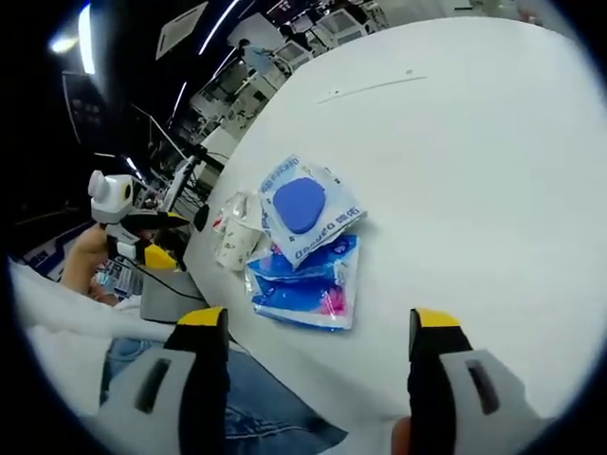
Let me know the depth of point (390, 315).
approximately 0.167 metres
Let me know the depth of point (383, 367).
approximately 0.143 metres
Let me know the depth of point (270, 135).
approximately 0.567 metres
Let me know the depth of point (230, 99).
approximately 4.231 metres
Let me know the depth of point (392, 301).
approximately 0.171 metres
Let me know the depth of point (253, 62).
approximately 2.547 metres
